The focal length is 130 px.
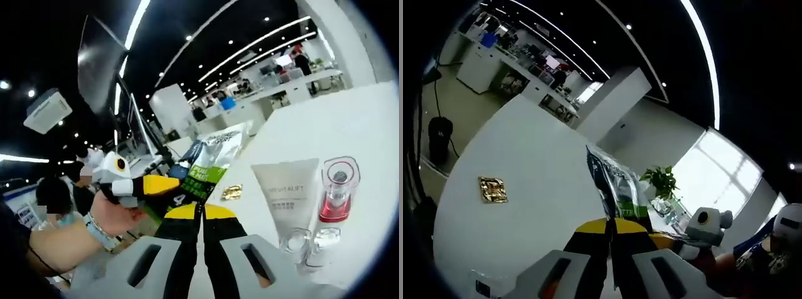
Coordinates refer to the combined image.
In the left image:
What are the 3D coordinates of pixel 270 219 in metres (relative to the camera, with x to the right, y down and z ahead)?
(0.147, 0.151, 0.218)

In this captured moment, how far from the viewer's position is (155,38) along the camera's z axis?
1.942m

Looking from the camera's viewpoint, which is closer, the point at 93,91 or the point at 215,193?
the point at 215,193

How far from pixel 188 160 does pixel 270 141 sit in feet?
1.575

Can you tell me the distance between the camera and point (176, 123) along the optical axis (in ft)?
14.140

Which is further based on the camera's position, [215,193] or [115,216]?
[215,193]

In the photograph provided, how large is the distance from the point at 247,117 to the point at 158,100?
3.012 meters

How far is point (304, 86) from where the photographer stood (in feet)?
4.749

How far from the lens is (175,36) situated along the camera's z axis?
2152mm

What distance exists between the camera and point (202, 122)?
3.678m

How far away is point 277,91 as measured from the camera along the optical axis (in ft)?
6.210

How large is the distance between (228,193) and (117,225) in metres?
0.315

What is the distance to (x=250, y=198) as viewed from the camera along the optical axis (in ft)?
1.026

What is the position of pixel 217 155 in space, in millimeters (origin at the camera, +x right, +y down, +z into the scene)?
(21, 10, 158)

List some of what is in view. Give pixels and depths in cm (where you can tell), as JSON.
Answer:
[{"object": "red bottle", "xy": [336, 200]}, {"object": "pale tube", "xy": [288, 193], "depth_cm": 9.0}, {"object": "small gold packet", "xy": [232, 193], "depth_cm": 37.2}]

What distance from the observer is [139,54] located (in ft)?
7.331

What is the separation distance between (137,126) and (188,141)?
5.776 feet
